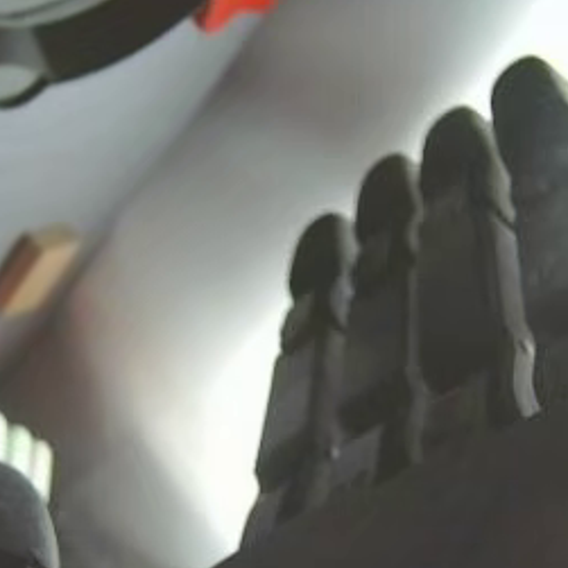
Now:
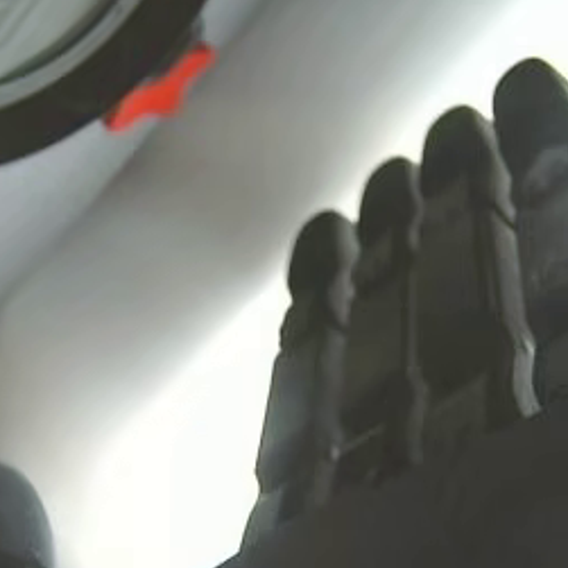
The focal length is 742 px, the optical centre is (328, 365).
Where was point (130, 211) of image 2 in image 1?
[232, 123]
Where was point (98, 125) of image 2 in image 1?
[189, 26]
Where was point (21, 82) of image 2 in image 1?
out of view
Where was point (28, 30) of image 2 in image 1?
out of view
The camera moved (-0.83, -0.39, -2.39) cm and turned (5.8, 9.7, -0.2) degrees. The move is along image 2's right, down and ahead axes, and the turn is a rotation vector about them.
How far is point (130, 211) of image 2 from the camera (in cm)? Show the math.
Match in image 1: (232, 123)
Lens distortion: small
Without the rotation = (232, 123) rotated by (-5.8, -9.7, 0.2) degrees = (105, 196)
Disparity in x = 105 − 130 = -25 px
Pixels from centre = 105 − 328 = -223 px
Depth = (focal length × move right − pixels from centre × move ahead) ÷ disparity = (742 × (-0.83) − (-223) × (-2.39)) ÷ (-25) = (-615.86 − 532.97) ÷ (-25) = -1148.83 ÷ (-25) = 46.0 cm
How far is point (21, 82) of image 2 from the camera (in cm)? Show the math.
Match in image 1: out of view, so can't triangulate
Estimated depth ≈ 30.1 cm
